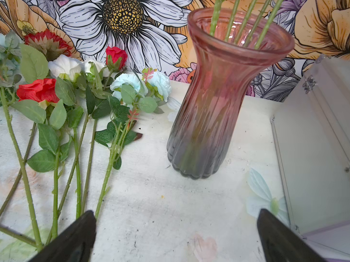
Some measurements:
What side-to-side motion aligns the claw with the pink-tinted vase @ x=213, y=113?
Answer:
Right by 0.043 m
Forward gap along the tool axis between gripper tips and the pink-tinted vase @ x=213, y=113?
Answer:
~0.113 m
